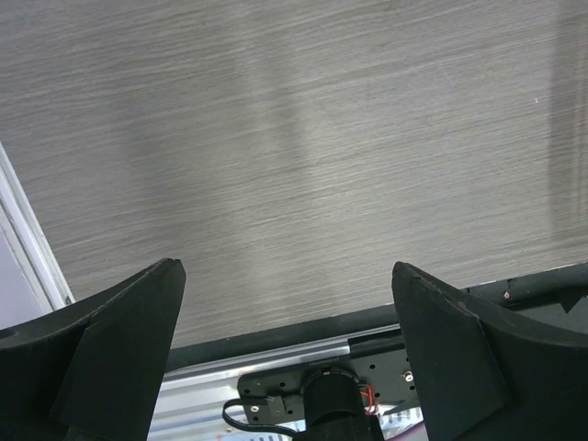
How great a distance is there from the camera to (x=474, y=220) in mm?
352

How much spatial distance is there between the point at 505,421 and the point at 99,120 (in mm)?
343

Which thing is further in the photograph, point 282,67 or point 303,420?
point 303,420

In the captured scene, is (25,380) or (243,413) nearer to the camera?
(25,380)

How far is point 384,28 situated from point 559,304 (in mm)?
338

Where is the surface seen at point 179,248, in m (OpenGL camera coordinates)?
(-0.112, -0.025, -0.350)

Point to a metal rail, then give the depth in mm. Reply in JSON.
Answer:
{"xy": [276, 349], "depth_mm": 396}

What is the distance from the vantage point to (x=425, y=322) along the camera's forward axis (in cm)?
11.3

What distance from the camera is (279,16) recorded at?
0.289m

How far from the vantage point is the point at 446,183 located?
0.339 m

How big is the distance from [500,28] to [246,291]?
0.328m

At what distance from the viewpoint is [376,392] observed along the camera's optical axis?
409 mm

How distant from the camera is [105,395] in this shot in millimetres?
87

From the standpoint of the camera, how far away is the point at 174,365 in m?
0.400

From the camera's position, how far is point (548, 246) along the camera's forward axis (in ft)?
1.193

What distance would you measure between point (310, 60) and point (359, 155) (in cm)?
9.2

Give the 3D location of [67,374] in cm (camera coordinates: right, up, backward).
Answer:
(-4.6, -3.1, -7.2)

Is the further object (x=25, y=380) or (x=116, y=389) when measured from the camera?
(x=116, y=389)
